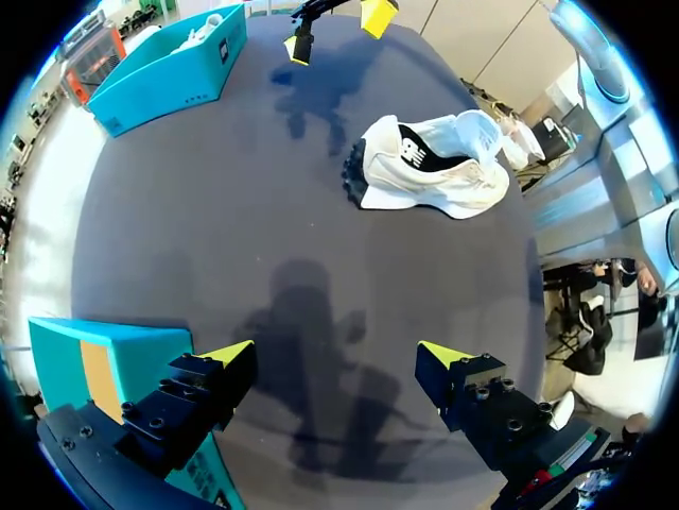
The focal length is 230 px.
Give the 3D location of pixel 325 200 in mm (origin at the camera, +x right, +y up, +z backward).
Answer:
(-17, 79, -291)

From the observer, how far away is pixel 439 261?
0.299 meters

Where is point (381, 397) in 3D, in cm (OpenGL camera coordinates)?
(5.6, -17.9, -24.8)

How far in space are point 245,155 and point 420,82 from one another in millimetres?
462

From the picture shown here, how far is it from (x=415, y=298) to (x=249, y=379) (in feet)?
0.794

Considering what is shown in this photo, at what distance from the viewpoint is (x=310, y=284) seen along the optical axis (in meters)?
0.266

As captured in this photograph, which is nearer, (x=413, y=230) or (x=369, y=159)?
(x=369, y=159)

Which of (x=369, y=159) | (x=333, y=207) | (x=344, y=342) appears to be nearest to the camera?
(x=369, y=159)

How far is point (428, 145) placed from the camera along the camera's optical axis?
26.6 centimetres

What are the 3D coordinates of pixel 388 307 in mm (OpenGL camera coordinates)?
(64, -60, -274)

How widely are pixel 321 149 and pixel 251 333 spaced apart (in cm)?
27.2

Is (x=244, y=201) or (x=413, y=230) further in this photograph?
(x=413, y=230)

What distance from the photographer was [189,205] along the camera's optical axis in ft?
0.855

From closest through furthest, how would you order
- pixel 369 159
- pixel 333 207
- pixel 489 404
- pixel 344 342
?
1. pixel 489 404
2. pixel 369 159
3. pixel 344 342
4. pixel 333 207

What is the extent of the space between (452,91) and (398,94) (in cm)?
21.1

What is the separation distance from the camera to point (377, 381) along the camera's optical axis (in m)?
0.252

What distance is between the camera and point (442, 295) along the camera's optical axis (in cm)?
28.9

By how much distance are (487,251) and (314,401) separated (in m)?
0.348

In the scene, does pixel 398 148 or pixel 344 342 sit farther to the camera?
pixel 344 342

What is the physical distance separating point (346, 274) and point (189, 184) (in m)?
0.265

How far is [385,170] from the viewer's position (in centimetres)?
22.8

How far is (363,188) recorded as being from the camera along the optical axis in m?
0.271

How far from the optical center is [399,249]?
29.2 cm
